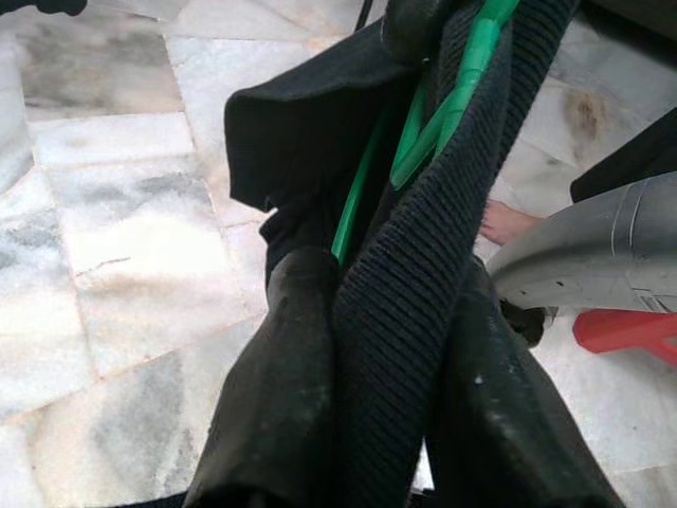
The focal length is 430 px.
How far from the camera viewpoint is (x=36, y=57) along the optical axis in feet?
3.058

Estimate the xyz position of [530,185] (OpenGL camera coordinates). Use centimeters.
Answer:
(44.6, 17.2, -100.6)

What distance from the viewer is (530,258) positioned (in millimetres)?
378

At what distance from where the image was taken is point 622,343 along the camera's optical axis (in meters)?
0.797

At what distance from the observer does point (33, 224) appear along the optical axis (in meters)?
0.791

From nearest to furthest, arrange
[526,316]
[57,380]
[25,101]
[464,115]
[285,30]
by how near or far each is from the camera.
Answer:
1. [464,115]
2. [526,316]
3. [57,380]
4. [25,101]
5. [285,30]

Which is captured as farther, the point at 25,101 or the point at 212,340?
the point at 25,101

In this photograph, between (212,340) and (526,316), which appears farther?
(212,340)

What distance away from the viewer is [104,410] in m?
0.687

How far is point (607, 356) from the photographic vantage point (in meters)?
0.866

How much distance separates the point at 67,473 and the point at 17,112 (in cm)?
72.1

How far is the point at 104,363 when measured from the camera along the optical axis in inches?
28.09

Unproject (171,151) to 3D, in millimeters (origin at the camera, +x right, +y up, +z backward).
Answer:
(-356, 223, -888)

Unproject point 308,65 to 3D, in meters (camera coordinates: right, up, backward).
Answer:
(-0.010, 0.059, -0.130)

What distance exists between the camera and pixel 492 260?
1.422ft

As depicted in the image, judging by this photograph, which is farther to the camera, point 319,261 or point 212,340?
point 212,340

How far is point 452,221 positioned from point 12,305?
0.895 meters

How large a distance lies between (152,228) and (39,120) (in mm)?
358

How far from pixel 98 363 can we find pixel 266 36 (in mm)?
817

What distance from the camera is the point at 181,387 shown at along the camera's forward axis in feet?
2.342

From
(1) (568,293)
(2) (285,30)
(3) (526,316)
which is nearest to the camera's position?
(1) (568,293)

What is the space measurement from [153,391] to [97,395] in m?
0.088

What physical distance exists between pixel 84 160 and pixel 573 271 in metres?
0.900
